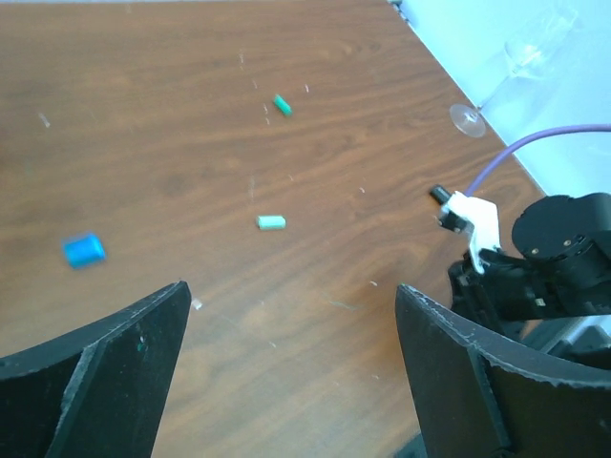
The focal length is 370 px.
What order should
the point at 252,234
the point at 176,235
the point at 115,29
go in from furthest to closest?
the point at 115,29 > the point at 252,234 > the point at 176,235

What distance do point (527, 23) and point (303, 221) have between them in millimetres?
586

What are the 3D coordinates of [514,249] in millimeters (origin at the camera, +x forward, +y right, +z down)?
(585, 320, 28)

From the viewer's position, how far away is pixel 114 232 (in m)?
0.384

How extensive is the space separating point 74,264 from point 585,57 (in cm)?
80.6

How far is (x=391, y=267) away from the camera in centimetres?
48.6

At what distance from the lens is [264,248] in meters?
0.436

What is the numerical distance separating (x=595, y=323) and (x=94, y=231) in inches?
27.25

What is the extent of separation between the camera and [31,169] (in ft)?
1.262

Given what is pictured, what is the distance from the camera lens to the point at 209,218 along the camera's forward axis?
42.9 centimetres

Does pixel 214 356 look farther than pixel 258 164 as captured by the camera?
No

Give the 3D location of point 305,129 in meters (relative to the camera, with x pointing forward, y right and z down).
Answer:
(0.546, -0.010, -0.151)

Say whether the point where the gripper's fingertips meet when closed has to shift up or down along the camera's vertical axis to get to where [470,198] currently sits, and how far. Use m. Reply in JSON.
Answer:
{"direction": "up", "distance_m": 0.058}

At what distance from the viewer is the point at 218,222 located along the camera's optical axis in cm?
43.0

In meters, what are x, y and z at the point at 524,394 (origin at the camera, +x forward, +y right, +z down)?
(0.061, 0.035, 0.027)

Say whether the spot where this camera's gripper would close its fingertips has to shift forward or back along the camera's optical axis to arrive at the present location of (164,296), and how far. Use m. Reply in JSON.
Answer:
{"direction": "back", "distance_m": 0.024}

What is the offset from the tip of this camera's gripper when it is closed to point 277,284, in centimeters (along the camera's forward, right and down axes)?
(27.2, -3.0, 3.5)

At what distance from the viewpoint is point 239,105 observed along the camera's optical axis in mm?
523

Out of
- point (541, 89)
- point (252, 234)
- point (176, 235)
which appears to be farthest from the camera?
point (541, 89)

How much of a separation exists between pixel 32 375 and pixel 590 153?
0.822 m

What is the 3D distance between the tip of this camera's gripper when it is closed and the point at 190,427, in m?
0.256

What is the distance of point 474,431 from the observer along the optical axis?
0.260 ft

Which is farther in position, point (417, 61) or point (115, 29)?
point (417, 61)

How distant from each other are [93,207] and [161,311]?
0.328 meters

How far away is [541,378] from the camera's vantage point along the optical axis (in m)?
0.063

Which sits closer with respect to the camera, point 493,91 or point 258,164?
point 258,164

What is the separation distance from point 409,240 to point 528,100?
17.21 inches
